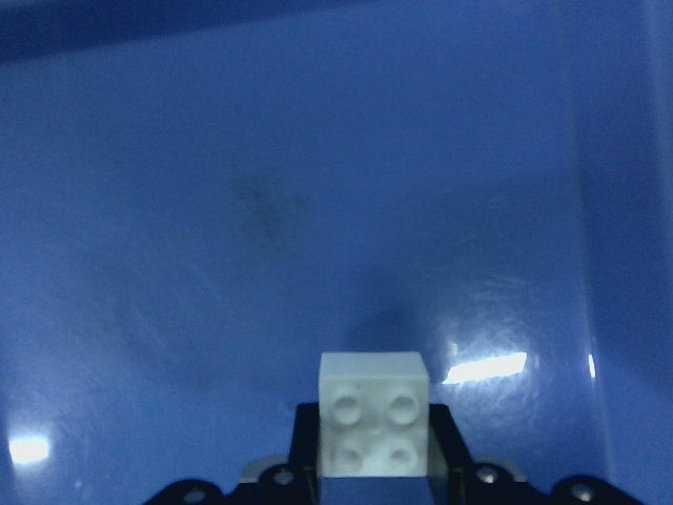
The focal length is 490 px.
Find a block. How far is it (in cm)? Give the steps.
Pixel: (374, 404)
Opposite edges: (373, 352), (373, 476)
Size in pixels = 476 - 352 = 124 px
Physical size ≈ 3.3 cm
Distance from the camera = focal length * physical size / size in pixels = 490 * 3.3 / 124 = 13.0 cm
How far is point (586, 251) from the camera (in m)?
0.165
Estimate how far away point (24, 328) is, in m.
0.163
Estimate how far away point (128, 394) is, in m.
0.166
